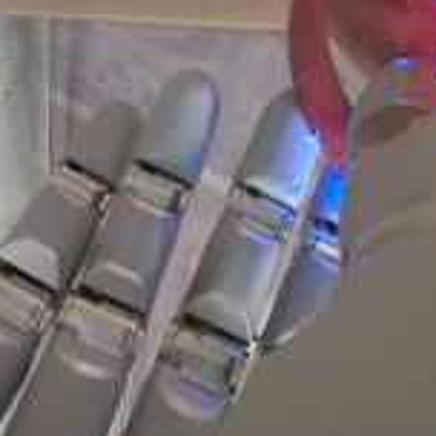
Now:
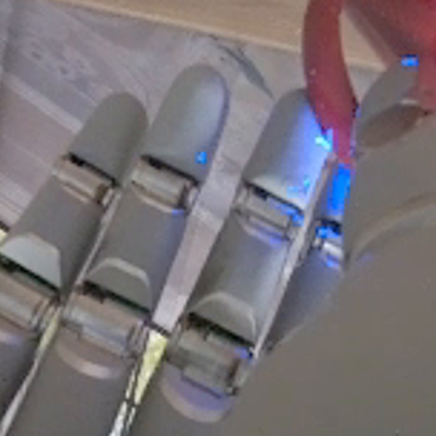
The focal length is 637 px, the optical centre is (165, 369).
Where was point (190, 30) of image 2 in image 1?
[253, 30]
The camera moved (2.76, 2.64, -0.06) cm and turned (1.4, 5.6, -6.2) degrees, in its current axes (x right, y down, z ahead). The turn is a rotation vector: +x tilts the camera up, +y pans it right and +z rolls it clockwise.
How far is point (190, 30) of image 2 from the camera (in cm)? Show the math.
Match in image 1: (253, 30)
Lens distortion: small, but non-square pixels can throw off triangulation
Depth by eye ≈ 56.0 cm
